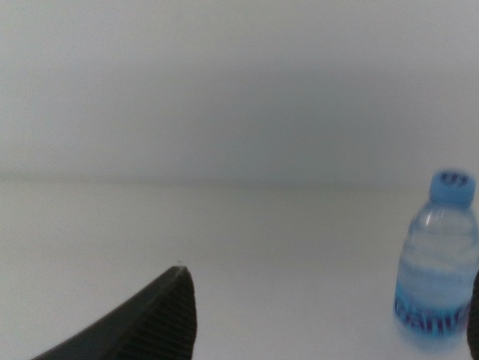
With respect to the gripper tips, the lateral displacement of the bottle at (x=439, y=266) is 3.8 in right.
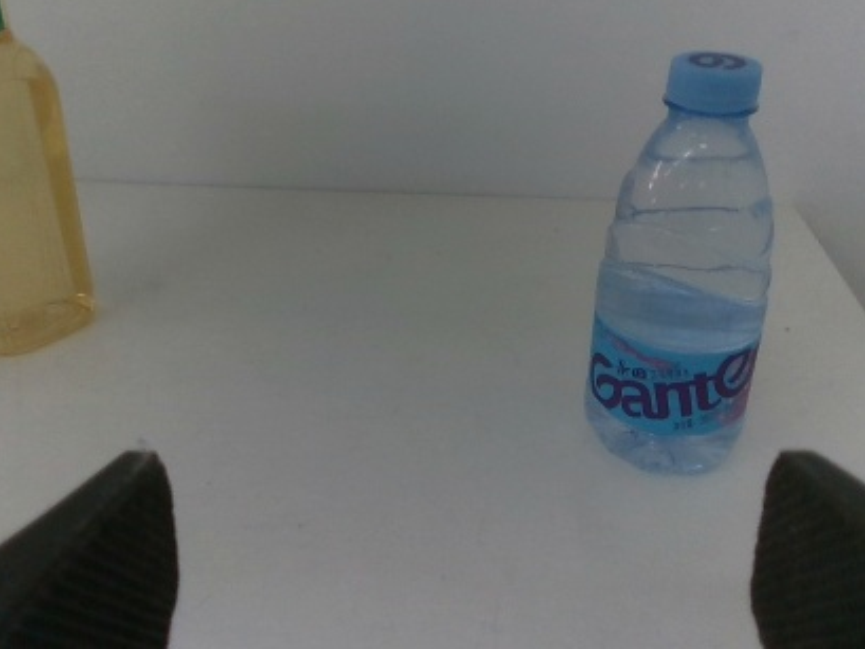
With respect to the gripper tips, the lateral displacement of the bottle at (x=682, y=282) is 3.6 in right.
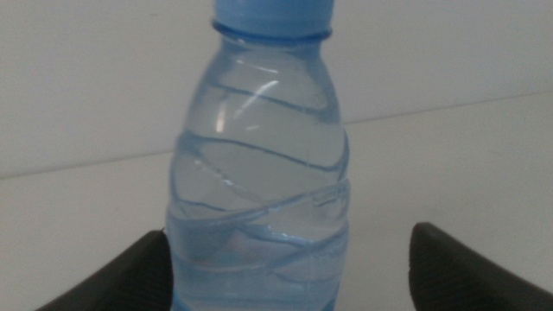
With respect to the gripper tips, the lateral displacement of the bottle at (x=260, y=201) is 0.6 in left.
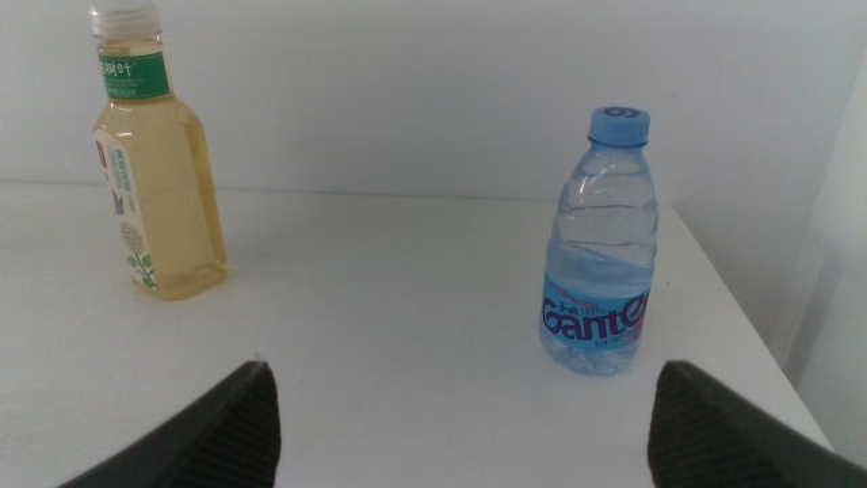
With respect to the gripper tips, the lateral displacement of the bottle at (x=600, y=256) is 3.6 in right.
